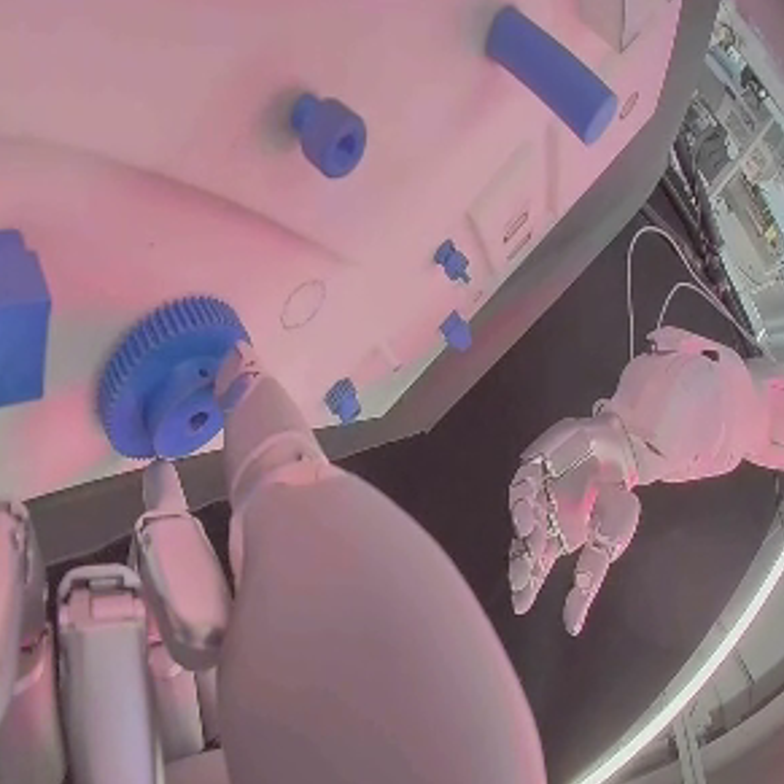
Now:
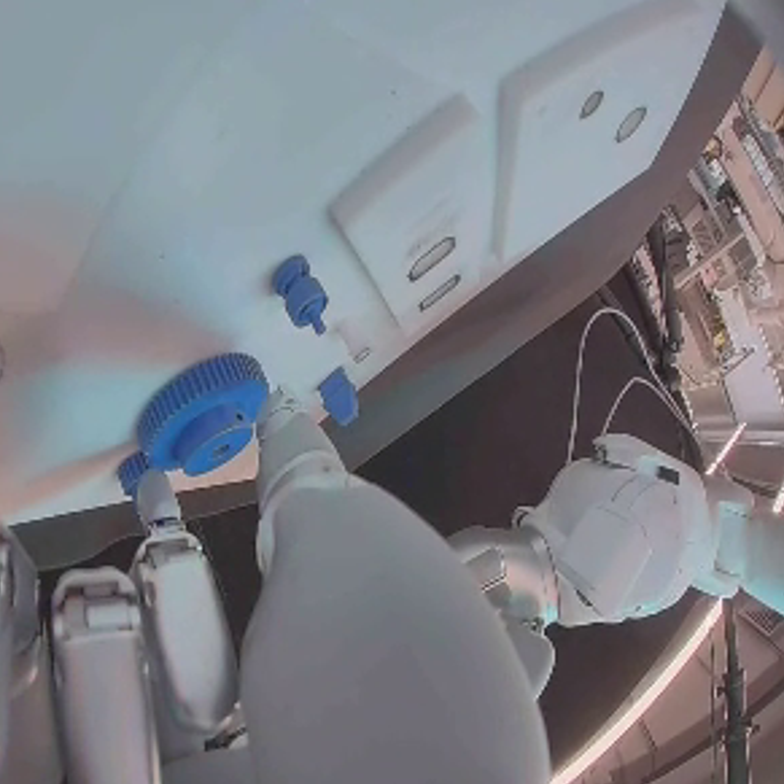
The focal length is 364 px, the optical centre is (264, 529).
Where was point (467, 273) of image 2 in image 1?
[535, 229]
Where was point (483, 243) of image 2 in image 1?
[543, 208]
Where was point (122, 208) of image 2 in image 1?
[392, 222]
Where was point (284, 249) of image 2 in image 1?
[439, 238]
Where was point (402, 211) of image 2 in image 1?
[501, 205]
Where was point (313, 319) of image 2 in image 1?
[462, 275]
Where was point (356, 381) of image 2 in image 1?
[467, 317]
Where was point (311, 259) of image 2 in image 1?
[455, 241]
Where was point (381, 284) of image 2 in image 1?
[487, 248]
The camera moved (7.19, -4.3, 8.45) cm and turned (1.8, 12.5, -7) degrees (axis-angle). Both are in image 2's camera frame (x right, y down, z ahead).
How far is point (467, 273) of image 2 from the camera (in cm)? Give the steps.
Match in image 1: (535, 229)
Lens distortion: too large to triangulate
Estimated depth ≈ 17.0 cm
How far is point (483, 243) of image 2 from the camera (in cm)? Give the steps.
Match in image 1: (543, 208)
Lens distortion: too large to triangulate
Estimated depth ≈ 14.7 cm
